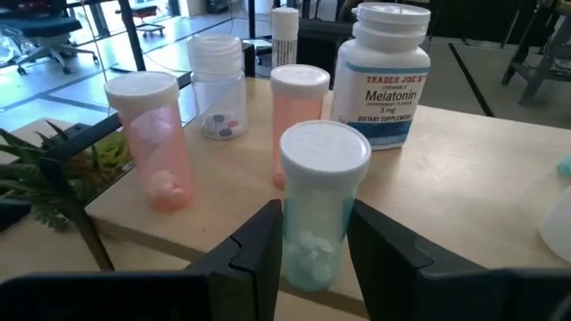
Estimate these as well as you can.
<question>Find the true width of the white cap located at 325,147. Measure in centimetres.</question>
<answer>2.6 centimetres</answer>
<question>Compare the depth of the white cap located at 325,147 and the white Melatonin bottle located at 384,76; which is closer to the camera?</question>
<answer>the white cap</answer>
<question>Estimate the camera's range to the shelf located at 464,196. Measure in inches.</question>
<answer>6.4 inches</answer>
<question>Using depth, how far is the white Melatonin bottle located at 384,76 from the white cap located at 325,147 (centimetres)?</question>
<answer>9.4 centimetres</answer>
